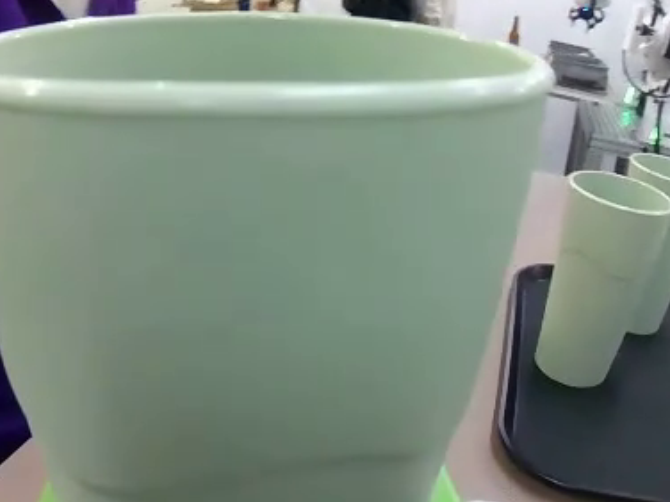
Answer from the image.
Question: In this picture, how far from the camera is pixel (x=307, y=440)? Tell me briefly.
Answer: Its depth is about 2.7 in.

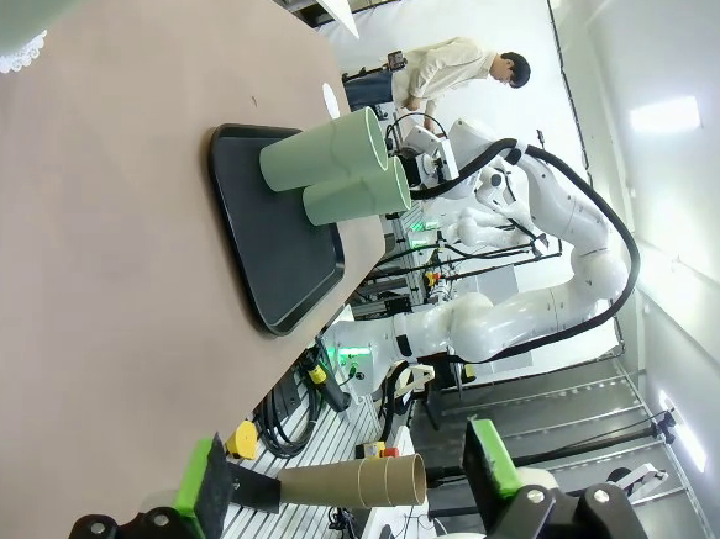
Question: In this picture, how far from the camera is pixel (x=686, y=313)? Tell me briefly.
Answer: Its depth is about 114.8 in.

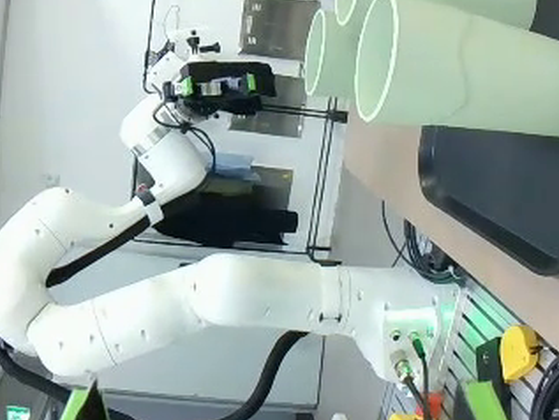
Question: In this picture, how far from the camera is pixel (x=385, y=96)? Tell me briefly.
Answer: Its depth is about 14.9 in.

